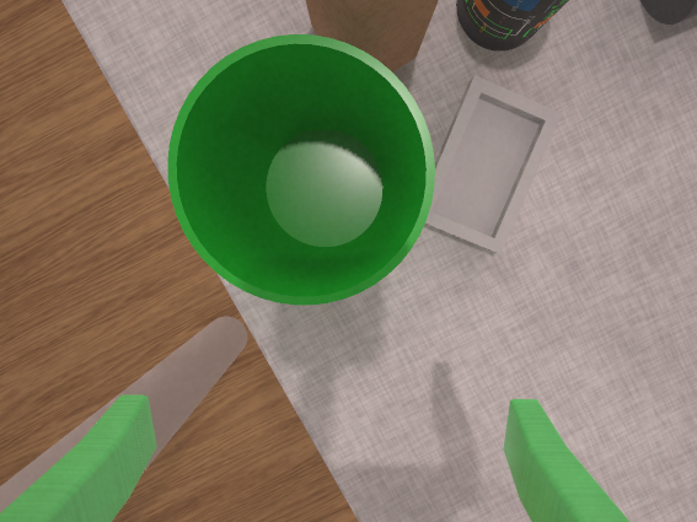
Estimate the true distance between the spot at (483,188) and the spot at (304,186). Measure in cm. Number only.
8.9
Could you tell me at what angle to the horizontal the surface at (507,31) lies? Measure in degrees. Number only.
90
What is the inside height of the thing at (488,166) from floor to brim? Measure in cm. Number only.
0.8
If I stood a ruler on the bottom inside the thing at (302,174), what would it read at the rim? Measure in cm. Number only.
11.3
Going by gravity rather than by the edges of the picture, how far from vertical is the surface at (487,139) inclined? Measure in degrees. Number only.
90
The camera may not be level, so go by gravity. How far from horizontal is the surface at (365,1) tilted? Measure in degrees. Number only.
90
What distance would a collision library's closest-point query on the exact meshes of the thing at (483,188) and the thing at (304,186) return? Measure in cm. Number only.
1.3
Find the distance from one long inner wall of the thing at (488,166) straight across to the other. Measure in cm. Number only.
3.4
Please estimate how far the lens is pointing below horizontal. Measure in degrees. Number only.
85
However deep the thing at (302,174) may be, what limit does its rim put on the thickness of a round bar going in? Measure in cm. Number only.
7.2
